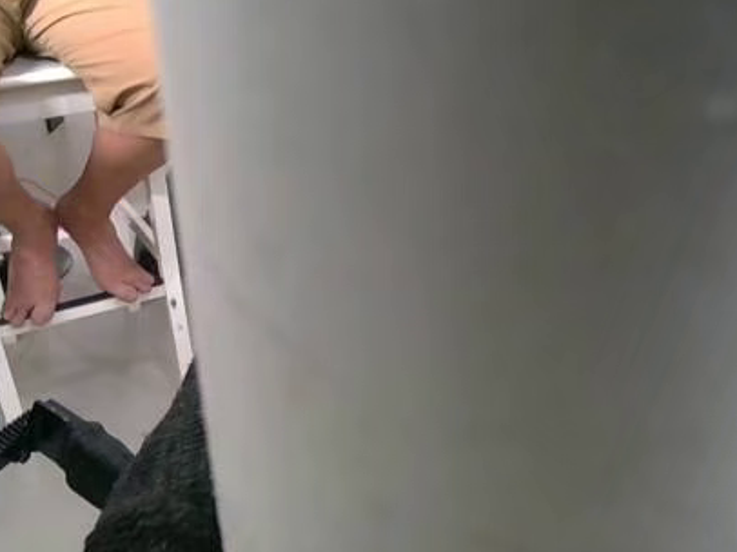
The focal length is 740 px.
What is the distance between the camera and the spot at (200, 44)?
(A) 34 millimeters
(B) 52 millimeters
(B) 52 millimeters

What is the distance between the camera and the spot at (313, 349)?
(A) 35 millimeters
(B) 54 millimeters
(C) 14 millimeters
(D) 22 millimeters
(B) 54 millimeters

What is the distance between the camera and the spot at (471, 247)?
(A) 49 millimeters
(B) 103 millimeters
(C) 214 millimeters
(A) 49 millimeters

What is the distance between the camera and the spot at (456, 502)?
(A) 89 millimeters
(B) 56 millimeters
(C) 35 millimeters
(B) 56 millimeters

What is the distance between the camera and the spot at (140, 536)?
(A) 68 millimeters
(B) 33 millimeters
(A) 68 millimeters

What is the distance between the camera and the spot at (202, 505)?
(A) 70 millimeters
(B) 141 millimeters
(C) 573 millimeters
(D) 284 millimeters
(A) 70 millimeters

What's the distance to the spot at (565, 215) from the camera position?
(A) 159 millimeters
(B) 88 millimeters
(C) 49 millimeters
(C) 49 millimeters

